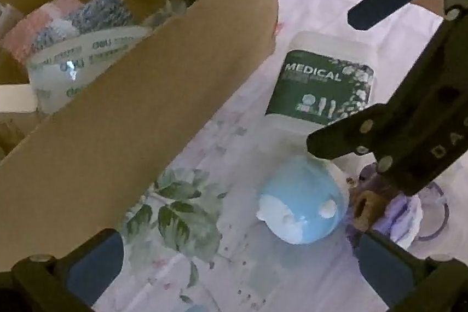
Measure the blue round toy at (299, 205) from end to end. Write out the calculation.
Actual size ≈ 5.0 cm
Opposite edges: (273, 233), (337, 166)
Apparent size = √((337 − 273)² + (233 − 166)²) = 93 px
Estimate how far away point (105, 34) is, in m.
0.263
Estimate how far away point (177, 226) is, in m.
0.233
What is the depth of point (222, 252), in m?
0.223
